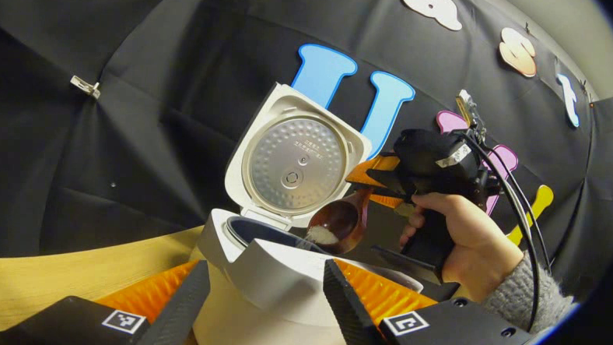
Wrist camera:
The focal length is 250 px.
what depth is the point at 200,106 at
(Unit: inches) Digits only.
24.2
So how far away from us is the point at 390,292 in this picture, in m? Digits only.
0.105
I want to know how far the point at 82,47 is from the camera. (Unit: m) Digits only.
0.334
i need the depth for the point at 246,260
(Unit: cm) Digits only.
17.9
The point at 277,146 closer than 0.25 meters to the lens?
No.
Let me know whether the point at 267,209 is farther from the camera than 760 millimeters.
No.
